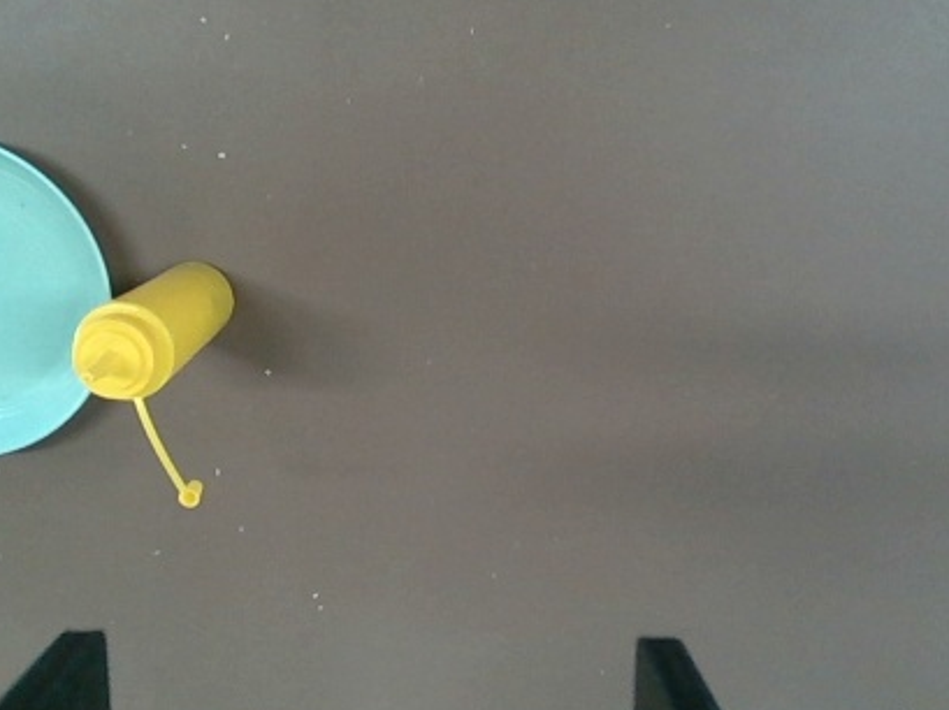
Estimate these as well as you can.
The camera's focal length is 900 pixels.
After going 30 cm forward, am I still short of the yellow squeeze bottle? No
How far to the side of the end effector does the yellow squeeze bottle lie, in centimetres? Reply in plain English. 12.7 cm to the left to line up with the yellow squeeze bottle.
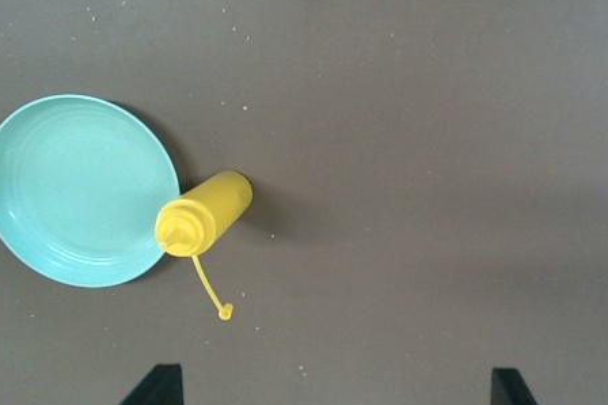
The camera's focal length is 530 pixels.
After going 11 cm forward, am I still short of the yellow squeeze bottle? Yes
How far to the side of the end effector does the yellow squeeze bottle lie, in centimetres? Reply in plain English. 13.0 cm to the left to line up with the yellow squeeze bottle.
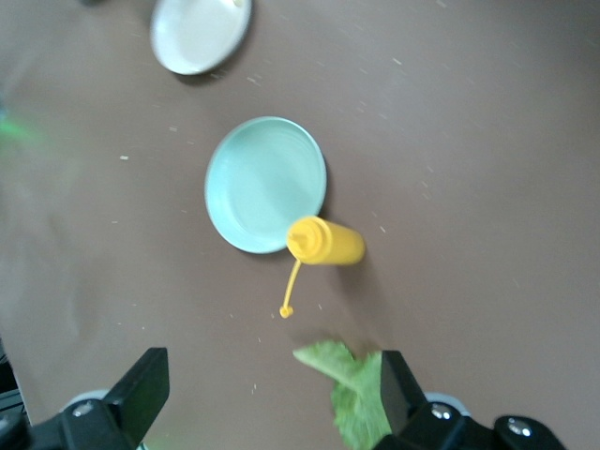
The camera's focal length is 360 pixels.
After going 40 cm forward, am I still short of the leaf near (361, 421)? No
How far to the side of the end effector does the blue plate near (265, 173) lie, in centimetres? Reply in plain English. 4.1 cm to the left to line up with the blue plate.
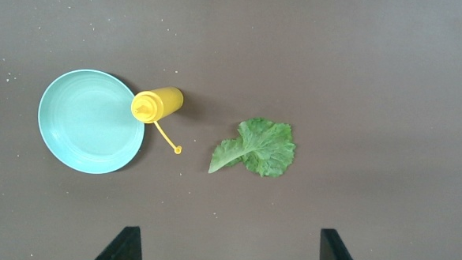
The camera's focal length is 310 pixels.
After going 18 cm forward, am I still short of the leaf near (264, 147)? Yes
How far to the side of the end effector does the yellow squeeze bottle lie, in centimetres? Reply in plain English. 13.3 cm to the left to line up with the yellow squeeze bottle.
